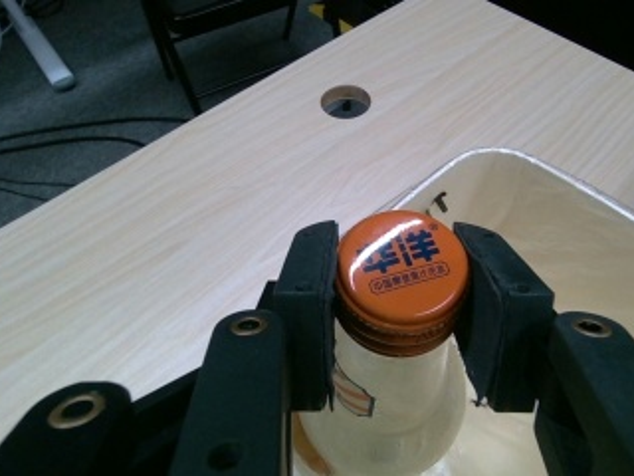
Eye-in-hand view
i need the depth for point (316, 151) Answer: 39.2 centimeters
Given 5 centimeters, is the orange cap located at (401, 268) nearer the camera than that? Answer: no
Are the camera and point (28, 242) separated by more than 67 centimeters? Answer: no
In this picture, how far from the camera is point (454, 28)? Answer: 47.3 centimeters
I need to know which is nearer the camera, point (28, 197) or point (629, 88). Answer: point (629, 88)
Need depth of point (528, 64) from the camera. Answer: 43.3 centimeters
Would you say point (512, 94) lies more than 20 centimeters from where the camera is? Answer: yes
